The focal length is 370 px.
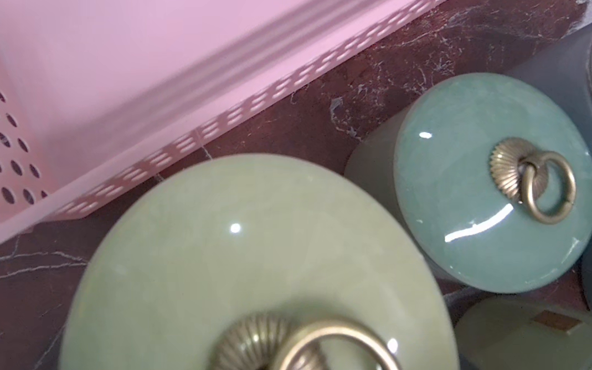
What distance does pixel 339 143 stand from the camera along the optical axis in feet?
0.769

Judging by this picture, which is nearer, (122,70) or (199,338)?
(199,338)

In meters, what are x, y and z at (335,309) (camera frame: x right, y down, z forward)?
(0.007, 0.021, 0.072)

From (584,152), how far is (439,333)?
0.122 metres

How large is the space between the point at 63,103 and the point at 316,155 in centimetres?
15.6

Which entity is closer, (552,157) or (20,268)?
(552,157)

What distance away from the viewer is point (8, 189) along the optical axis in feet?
0.507

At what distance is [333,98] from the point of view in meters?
0.236

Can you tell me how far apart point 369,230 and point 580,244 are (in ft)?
0.391

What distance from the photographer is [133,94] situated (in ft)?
0.700

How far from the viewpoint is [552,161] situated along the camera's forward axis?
0.144m

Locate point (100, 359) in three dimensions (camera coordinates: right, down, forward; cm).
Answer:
(-3.7, 3.0, 7.1)

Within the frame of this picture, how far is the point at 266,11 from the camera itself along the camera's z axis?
0.231 meters

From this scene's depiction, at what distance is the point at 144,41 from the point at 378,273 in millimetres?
204

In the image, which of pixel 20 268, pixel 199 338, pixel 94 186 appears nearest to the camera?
pixel 199 338

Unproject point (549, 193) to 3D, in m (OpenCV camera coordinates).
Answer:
(0.090, 0.001, 0.147)

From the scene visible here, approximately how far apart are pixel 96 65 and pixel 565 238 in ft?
0.801

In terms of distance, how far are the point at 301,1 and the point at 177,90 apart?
0.324ft

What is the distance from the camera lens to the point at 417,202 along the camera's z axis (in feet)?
0.483

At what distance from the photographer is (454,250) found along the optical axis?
0.483 feet

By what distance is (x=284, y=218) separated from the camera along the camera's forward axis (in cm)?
7.5

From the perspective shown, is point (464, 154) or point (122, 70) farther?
point (122, 70)

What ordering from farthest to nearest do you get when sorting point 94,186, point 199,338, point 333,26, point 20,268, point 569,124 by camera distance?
point 333,26, point 20,268, point 569,124, point 94,186, point 199,338
